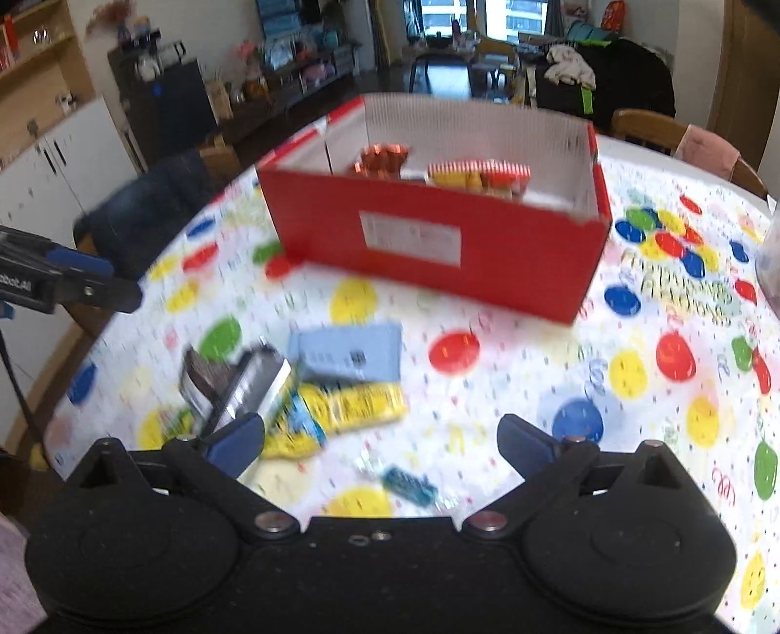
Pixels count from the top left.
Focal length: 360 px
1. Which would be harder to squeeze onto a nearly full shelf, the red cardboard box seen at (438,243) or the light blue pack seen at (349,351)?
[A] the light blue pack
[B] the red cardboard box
B
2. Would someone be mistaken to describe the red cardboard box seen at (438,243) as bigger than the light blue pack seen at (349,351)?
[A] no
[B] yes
A
